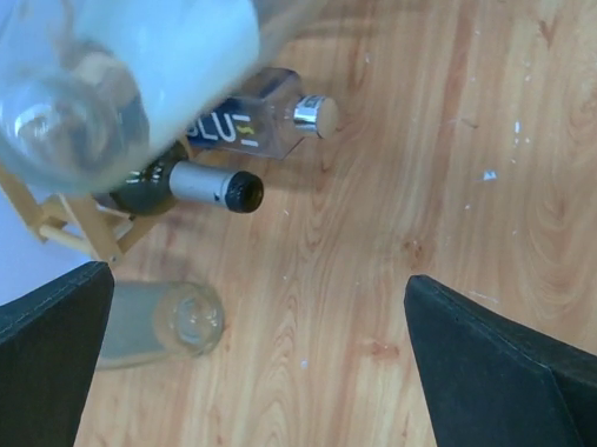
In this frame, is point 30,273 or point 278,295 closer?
point 278,295

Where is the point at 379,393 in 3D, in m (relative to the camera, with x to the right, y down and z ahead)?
(0.068, 0.144, 0.438)

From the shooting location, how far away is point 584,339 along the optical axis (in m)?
0.363

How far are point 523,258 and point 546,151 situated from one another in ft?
0.266

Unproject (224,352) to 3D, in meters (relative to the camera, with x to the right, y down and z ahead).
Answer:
(-0.079, 0.136, 0.536)

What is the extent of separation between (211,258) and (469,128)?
11.63 inches

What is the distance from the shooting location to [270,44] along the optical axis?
21.2cm

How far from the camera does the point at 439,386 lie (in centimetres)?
12.5

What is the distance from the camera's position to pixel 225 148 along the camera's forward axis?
468mm

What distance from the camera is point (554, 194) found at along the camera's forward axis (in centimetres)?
38.3

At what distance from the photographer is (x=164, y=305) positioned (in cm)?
52.0

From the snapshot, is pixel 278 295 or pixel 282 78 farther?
pixel 278 295

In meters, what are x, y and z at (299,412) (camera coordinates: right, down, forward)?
(0.000, 0.177, 0.479)

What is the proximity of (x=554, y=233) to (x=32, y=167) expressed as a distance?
34.5cm

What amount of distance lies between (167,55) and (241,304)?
1.171ft

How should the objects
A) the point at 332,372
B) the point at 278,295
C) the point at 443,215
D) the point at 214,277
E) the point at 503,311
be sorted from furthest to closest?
the point at 214,277 → the point at 278,295 → the point at 332,372 → the point at 443,215 → the point at 503,311

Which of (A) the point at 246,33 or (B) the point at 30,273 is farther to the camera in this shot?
(B) the point at 30,273

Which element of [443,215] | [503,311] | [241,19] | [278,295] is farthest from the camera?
[278,295]

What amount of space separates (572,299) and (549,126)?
127mm

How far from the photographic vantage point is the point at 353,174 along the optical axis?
473 mm

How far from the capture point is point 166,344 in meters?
0.514

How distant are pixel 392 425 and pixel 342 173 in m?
0.224

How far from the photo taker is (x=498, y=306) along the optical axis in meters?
0.395
